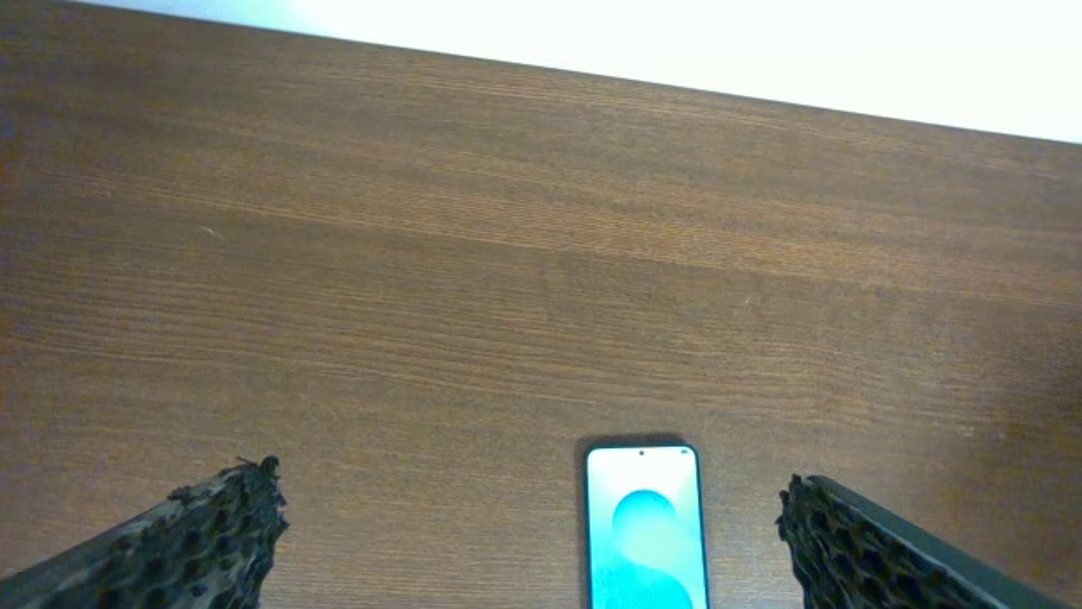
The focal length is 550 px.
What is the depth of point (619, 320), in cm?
38.7
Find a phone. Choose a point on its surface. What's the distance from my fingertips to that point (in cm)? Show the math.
Where the fingertips would meet: pixel (537, 500), depth ≈ 9.5 cm
Phone: pixel (644, 496), depth ≈ 35.1 cm
Forward = object depth - fingertip depth = 35.1 - 9.5 = 25.6 cm
Right of the fingertips ≈ 6.6 cm
Down from the fingertips ≈ 8.8 cm
Straight-line distance = √(forward² + right² + down²) = √(25.6² + 6.6² + 8.8²) = 27.9 cm
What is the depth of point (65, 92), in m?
0.384
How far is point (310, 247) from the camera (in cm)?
37.6
